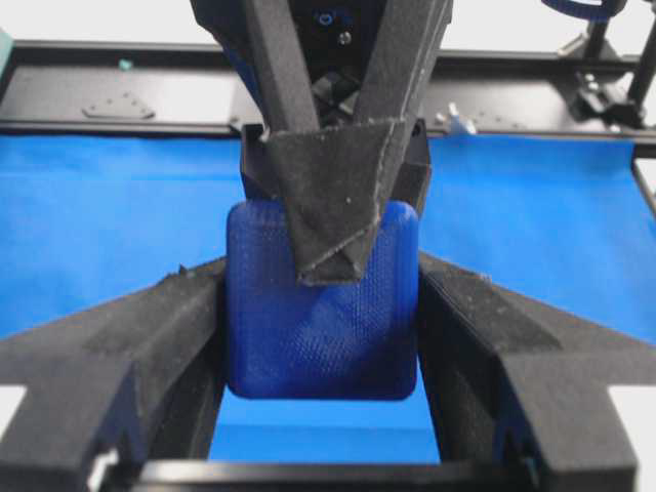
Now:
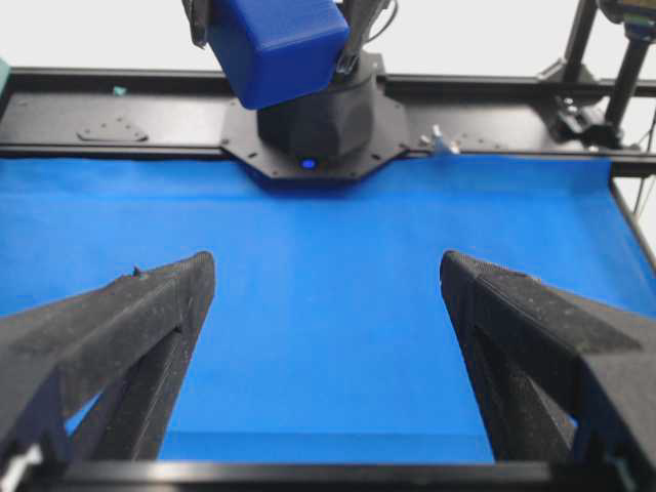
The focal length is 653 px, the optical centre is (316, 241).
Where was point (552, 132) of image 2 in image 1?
[573, 111]
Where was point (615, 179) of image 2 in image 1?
[637, 162]
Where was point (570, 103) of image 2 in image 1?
[591, 79]
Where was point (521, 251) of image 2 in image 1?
[538, 237]
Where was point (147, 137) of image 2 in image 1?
[153, 114]
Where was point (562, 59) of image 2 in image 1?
[584, 34]
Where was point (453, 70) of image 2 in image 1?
[470, 44]
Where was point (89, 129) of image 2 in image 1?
[95, 105]
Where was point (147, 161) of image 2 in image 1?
[153, 139]
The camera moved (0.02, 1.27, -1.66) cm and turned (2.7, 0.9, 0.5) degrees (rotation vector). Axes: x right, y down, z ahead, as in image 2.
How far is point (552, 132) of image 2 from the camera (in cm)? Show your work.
Match in image 1: (573, 111)
Lens distortion: small
With the camera's turn undone = (573, 111) rotated by (-2.7, -0.9, -0.5) degrees = (558, 141)
Parallax in y = 141 - 132 = 9 px, too small to triangulate
Depth by eye: about 74.8 cm
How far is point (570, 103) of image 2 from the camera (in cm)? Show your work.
Match in image 1: (591, 79)
Lens distortion: small
With the camera's turn undone = (591, 79) rotated by (-2.7, -0.9, -0.5) degrees = (575, 110)
Parallax in y = 110 - 103 = 7 px, too small to triangulate
Depth by eye: about 79.2 cm
